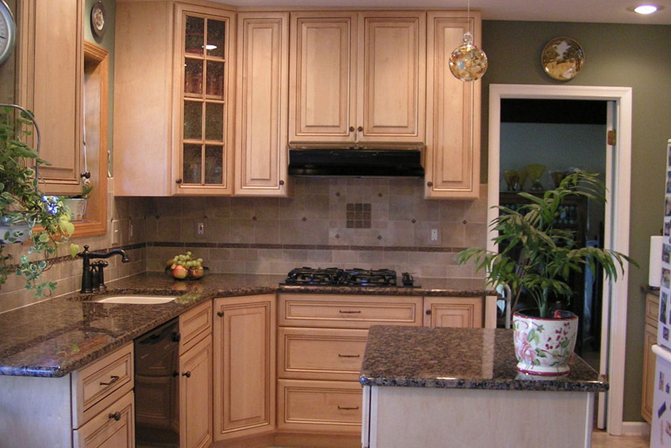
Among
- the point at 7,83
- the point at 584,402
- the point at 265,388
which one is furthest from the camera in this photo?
the point at 265,388

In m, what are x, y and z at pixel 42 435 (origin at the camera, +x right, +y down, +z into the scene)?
(-0.89, 0.64, 1.93)

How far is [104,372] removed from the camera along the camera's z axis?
2.10 m

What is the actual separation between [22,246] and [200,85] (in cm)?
144

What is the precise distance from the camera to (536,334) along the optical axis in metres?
1.77

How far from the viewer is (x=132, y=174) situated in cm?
366

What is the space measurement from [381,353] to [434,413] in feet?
0.93

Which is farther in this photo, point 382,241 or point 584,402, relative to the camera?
point 382,241

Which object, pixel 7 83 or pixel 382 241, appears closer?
pixel 7 83

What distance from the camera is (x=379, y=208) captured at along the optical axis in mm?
4086

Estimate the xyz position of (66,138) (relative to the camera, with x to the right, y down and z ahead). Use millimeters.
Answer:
(-1057, -336, 2490)

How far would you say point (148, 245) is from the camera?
164 inches

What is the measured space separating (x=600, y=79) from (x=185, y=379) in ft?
9.94

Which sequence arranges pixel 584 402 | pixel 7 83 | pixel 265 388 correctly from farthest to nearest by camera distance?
pixel 265 388 → pixel 7 83 → pixel 584 402

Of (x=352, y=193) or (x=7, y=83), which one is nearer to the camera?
(x=7, y=83)

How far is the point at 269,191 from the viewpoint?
379cm

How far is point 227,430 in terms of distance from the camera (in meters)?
3.49

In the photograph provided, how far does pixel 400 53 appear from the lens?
3.73 m

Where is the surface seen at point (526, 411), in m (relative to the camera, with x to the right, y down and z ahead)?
(0.54, 0.53, 1.79)

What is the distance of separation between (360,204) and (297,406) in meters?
1.31

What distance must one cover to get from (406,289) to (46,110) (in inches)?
81.1

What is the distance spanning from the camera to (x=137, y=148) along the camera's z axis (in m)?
3.66

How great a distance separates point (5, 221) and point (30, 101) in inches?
21.6
